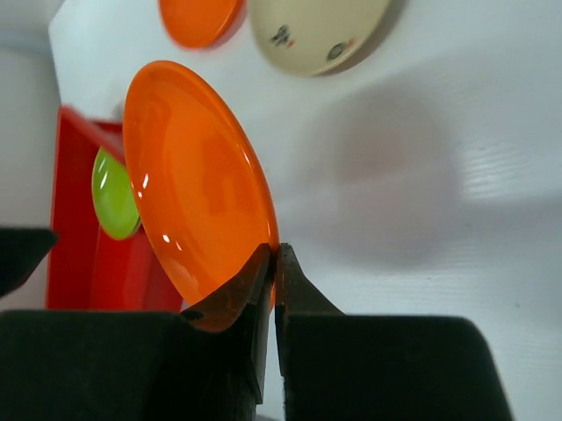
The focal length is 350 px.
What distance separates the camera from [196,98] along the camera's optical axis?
0.545 ft

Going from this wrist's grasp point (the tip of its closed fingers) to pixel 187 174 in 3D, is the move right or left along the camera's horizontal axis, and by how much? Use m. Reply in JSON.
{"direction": "left", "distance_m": 0.056}

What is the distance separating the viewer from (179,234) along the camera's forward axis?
23.0 cm

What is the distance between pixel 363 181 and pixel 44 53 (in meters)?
0.79

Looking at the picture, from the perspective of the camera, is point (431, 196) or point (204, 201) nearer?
point (204, 201)

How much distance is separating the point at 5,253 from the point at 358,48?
0.32 meters

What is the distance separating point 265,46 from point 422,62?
152mm

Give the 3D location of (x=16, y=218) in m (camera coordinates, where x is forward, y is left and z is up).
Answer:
(0.645, 0.516, -0.021)

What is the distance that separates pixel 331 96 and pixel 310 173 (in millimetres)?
72

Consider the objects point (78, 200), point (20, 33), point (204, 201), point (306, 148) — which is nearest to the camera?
point (204, 201)

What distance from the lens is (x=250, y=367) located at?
0.07 m

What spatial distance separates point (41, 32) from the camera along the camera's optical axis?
69.4 cm

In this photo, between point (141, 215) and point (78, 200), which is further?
point (78, 200)

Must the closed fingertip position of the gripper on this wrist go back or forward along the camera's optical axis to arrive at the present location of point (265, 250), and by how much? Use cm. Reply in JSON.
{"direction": "back", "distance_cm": 1.8}

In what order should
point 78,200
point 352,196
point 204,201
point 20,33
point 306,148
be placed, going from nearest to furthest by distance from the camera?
1. point 204,201
2. point 352,196
3. point 306,148
4. point 78,200
5. point 20,33

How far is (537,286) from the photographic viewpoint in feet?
0.74

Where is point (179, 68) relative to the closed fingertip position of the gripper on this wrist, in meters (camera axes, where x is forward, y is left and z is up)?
(0.006, 0.043, 0.082)

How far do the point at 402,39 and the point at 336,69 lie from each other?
0.06 meters

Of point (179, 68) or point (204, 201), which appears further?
point (204, 201)

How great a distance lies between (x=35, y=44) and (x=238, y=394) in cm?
91.0

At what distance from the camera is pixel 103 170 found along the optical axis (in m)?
0.53

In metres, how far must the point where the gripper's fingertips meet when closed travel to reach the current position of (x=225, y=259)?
0.06

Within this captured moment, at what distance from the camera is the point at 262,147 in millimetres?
362

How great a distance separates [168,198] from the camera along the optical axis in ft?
0.75

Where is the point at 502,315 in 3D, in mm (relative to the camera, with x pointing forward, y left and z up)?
(239, -150, -75)

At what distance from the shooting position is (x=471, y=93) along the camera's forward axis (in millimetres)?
237

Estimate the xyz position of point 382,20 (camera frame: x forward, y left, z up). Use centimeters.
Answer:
(27.0, -7.4, 14.8)
